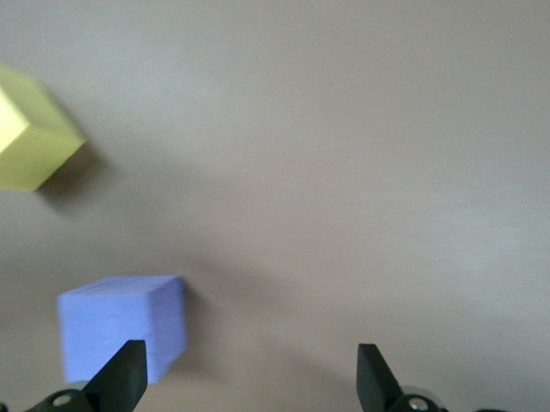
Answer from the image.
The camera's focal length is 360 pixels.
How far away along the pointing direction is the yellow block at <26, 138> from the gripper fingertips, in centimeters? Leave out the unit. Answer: 7.7
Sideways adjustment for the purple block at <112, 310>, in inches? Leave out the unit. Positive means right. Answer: -3.6
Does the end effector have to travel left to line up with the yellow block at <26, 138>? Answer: yes
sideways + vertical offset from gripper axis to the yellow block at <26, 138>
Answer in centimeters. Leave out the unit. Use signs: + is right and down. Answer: (-15.2, -11.3)
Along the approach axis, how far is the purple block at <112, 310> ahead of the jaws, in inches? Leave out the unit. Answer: 2.3
